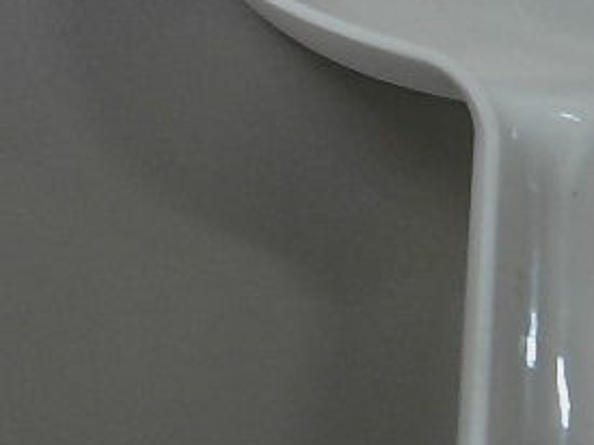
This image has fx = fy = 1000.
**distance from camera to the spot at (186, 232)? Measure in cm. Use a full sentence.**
In this image, the depth of the spot at (186, 232) is roughly 26.0 centimeters.

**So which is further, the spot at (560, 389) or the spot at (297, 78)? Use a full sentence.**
Depth comparison of the spot at (560, 389) and the spot at (297, 78): the farther is the spot at (297, 78).

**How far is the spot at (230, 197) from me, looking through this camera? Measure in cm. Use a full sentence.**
The camera is separated from the spot at (230, 197) by 26.1 centimeters.

